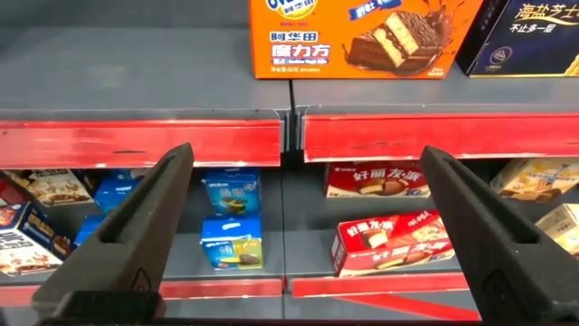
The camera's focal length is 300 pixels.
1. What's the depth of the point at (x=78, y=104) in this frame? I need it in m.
It's 0.243 meters away.
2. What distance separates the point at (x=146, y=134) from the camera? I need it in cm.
23.9 centimeters from the camera.
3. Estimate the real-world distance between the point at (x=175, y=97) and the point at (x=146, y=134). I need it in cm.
Just about 4.0 centimeters.
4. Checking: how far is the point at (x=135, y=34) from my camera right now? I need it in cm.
31.8 centimeters from the camera.
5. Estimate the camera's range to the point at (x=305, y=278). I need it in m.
That's 0.566 meters.
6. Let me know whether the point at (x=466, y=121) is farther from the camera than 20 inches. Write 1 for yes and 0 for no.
0
